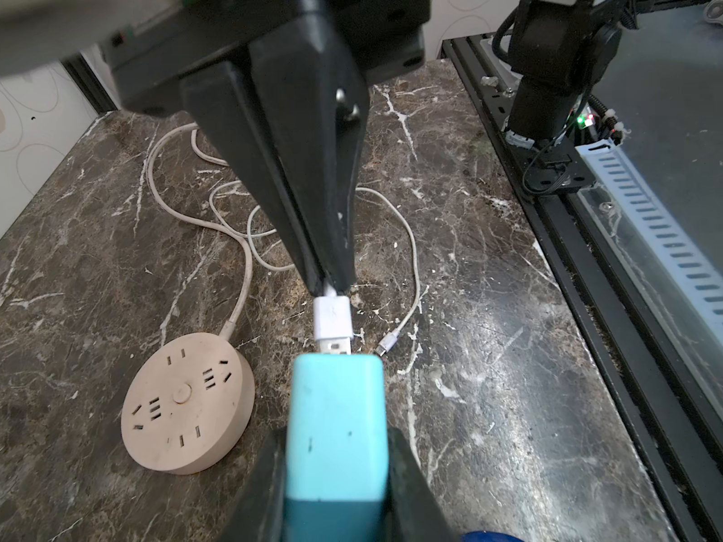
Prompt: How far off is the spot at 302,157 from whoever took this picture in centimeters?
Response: That's 9.2 centimeters.

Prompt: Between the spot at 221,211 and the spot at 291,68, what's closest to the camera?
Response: The spot at 291,68 sits closer.

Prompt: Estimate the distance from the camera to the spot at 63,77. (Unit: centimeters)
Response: It's roughly 54.5 centimeters from the lens.

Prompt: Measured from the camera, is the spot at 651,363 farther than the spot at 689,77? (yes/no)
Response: no

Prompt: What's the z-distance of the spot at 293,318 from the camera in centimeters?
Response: Approximately 29.8 centimeters.

